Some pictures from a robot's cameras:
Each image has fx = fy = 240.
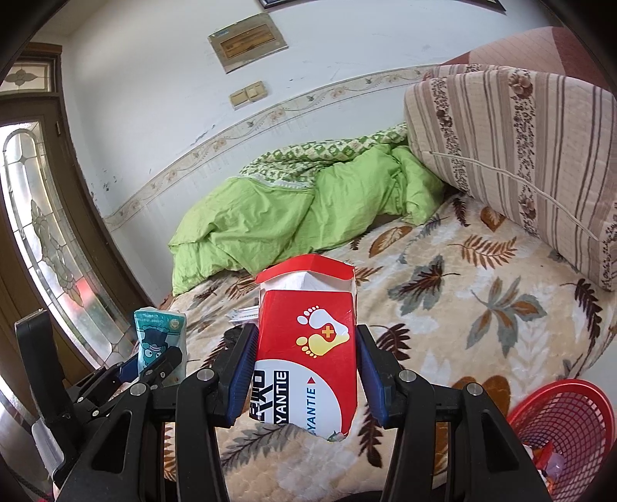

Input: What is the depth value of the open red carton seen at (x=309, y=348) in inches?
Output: 3.9
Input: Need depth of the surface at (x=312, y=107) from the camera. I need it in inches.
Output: 35.2
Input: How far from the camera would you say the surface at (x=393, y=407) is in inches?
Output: 2.6
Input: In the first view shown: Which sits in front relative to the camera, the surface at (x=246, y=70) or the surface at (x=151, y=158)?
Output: surface at (x=246, y=70)
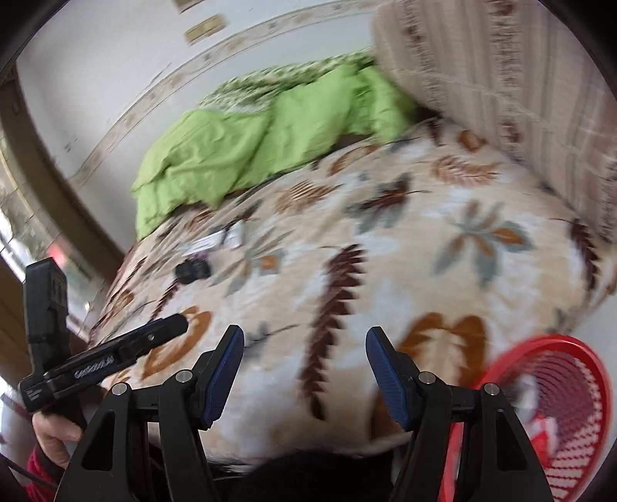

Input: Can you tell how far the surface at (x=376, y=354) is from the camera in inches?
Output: 3.9
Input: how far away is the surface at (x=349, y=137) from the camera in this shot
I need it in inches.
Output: 25.8
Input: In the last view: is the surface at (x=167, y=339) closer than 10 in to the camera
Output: yes
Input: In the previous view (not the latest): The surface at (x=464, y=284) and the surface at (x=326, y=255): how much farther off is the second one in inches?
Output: 14.5
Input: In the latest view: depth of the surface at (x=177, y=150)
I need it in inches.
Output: 24.1
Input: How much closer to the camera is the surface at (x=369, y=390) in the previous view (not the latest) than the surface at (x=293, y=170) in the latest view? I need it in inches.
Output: 22.6
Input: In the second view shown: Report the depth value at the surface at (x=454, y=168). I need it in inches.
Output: 14.5
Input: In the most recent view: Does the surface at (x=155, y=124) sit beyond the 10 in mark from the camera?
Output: yes
